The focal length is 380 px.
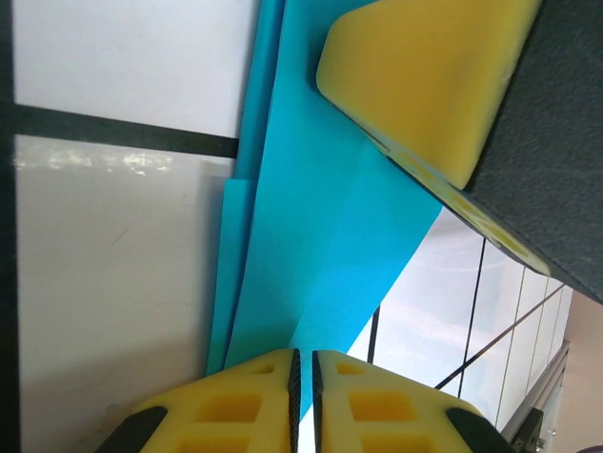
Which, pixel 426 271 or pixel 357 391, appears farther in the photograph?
pixel 426 271

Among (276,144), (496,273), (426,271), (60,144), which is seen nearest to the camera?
(60,144)

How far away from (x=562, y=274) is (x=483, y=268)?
15.0 centimetres

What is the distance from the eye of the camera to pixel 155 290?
68 millimetres

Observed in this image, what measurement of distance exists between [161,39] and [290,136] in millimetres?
31

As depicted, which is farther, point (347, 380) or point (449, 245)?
point (449, 245)

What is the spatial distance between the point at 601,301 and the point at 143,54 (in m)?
0.09

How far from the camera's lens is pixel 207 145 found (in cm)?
7.1

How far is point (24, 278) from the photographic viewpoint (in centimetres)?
5.3

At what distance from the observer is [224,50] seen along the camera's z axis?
7.0cm

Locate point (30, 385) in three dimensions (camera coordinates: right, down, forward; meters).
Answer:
(-0.041, 0.024, 0.056)

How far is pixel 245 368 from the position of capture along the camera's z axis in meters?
0.08

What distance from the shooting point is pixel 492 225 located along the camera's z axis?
2.75 inches

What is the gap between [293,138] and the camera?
83 mm

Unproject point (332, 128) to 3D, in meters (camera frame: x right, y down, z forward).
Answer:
(0.007, -0.023, 0.090)

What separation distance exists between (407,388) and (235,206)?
0.05 meters

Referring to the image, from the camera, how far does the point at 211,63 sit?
6.9 centimetres

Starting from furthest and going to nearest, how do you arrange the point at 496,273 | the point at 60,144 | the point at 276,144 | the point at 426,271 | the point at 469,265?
the point at 496,273
the point at 469,265
the point at 426,271
the point at 276,144
the point at 60,144

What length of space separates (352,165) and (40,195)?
6.8 centimetres

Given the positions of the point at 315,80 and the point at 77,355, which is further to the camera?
the point at 315,80

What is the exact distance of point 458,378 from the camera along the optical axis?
203mm

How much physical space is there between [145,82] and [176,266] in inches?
1.28

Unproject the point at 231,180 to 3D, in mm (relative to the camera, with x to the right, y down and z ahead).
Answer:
(-14, -9, 74)
